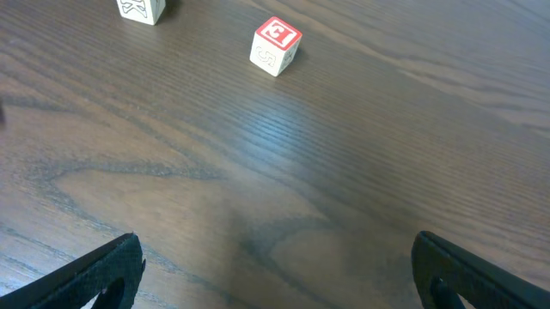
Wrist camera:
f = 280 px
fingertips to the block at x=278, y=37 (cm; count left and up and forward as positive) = -0.3, 6.3, 16.7
